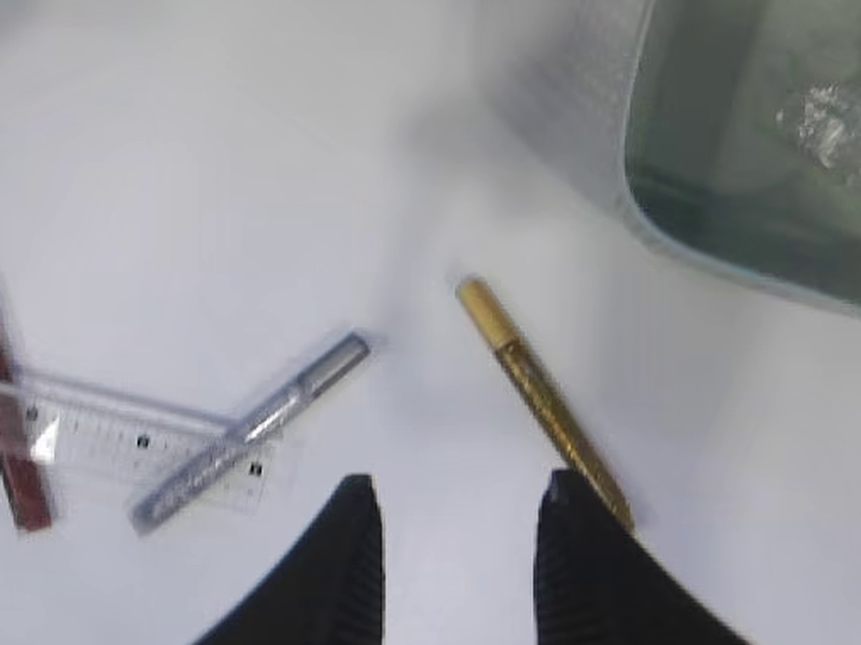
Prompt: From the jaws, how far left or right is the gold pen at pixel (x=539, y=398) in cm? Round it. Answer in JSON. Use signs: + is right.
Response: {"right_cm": 4}

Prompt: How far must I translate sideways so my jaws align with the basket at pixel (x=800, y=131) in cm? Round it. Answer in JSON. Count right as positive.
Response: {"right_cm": 15}

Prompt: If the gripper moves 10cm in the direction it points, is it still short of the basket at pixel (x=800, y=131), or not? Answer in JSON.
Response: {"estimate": true}

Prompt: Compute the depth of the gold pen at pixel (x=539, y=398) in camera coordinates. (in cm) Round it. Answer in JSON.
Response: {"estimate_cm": 36}

